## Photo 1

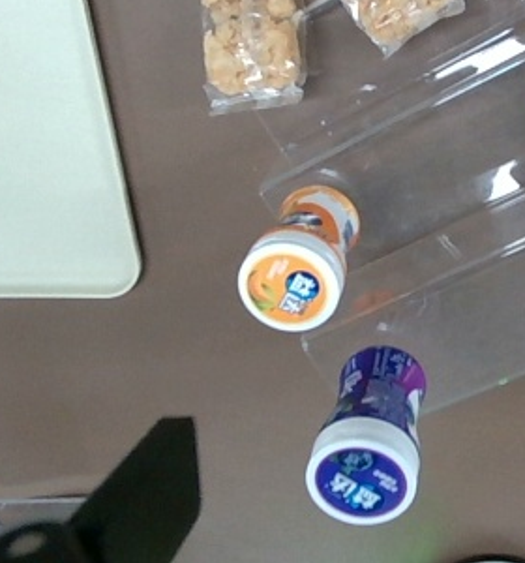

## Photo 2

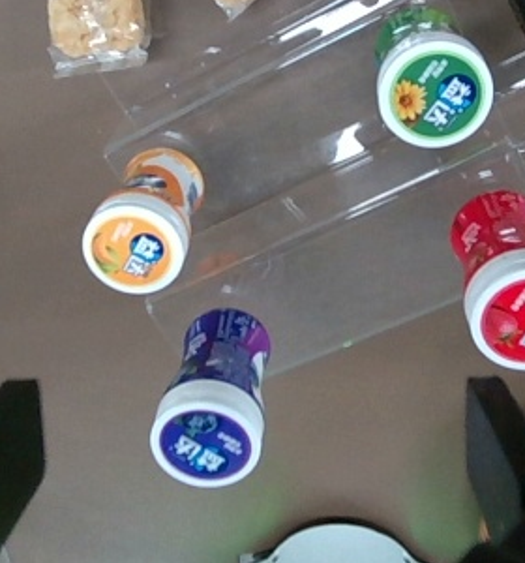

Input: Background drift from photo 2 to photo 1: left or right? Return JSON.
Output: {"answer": "right"}
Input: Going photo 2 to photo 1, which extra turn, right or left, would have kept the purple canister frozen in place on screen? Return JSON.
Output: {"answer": "right"}
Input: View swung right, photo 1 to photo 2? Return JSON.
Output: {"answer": "yes"}
